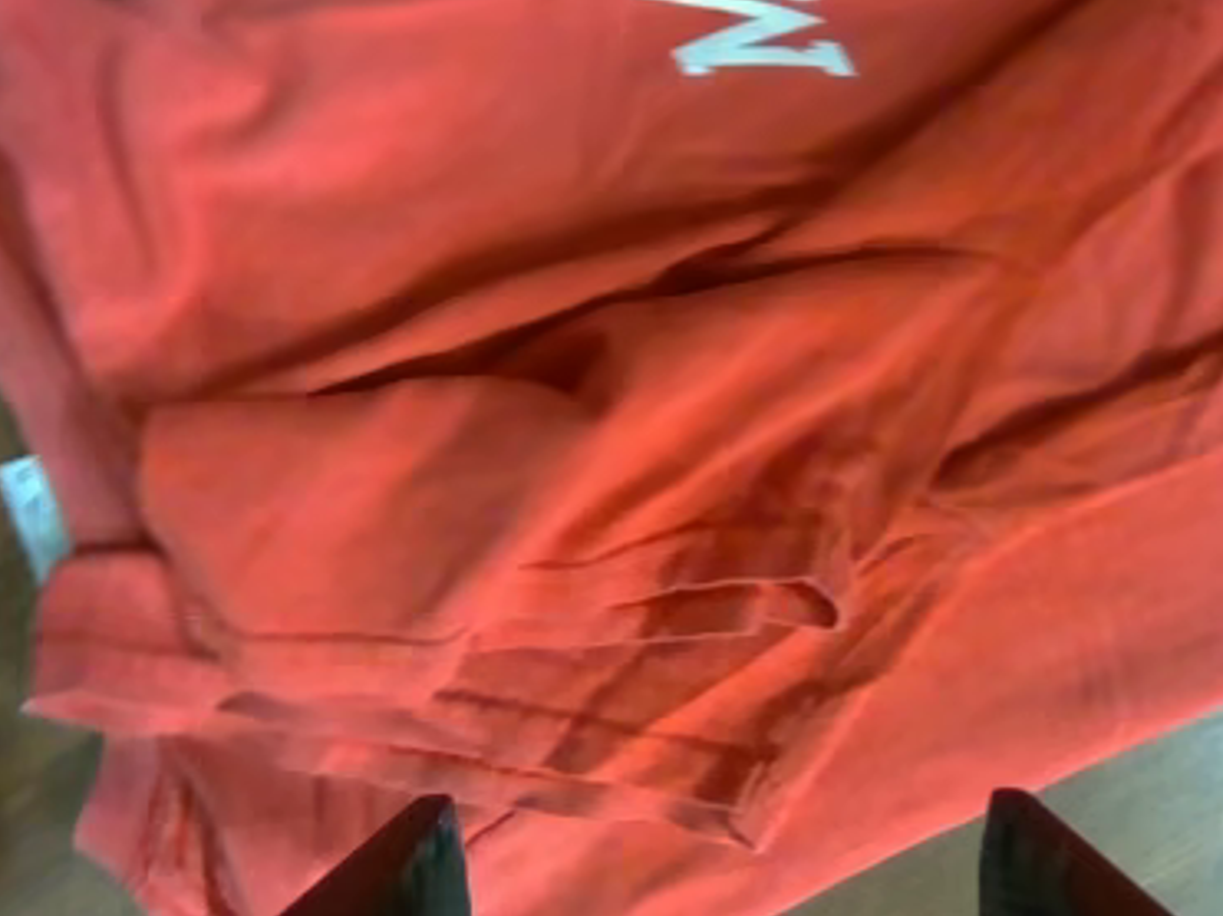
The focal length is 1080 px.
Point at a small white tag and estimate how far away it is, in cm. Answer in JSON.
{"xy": [21, 482], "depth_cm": 25.6}
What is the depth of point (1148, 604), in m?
0.29
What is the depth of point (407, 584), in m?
0.25
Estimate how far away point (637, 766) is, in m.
0.27
